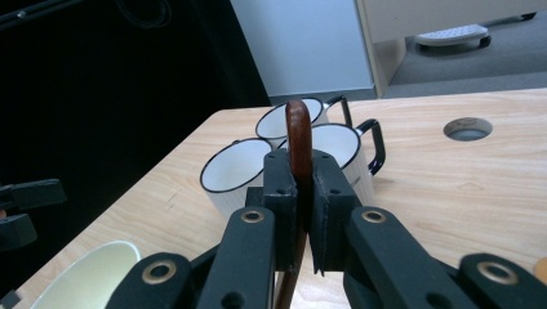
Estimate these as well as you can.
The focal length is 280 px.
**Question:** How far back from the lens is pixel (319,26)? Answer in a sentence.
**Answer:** The estimated depth of pixel (319,26) from the camera is 1498 millimeters.

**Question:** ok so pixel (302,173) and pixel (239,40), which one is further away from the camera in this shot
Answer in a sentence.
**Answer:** Between pixel (302,173) and pixel (239,40), the more distant from the lens is pixel (239,40).

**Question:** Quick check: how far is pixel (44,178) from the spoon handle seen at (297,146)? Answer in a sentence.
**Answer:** From pixel (44,178) to the spoon handle seen at (297,146) it is 1362 millimeters.

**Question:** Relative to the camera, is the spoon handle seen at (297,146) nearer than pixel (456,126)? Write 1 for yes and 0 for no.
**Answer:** 1

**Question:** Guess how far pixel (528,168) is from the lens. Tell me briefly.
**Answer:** The camera sees pixel (528,168) at a depth of 269 millimeters.

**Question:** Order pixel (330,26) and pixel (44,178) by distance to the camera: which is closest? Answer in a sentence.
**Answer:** When pixel (330,26) and pixel (44,178) are compared by distance to the camera, the closer is pixel (44,178).

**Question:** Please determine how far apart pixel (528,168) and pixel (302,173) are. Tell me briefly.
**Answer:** Going straight from pixel (528,168) to pixel (302,173) covers 300 millimeters.

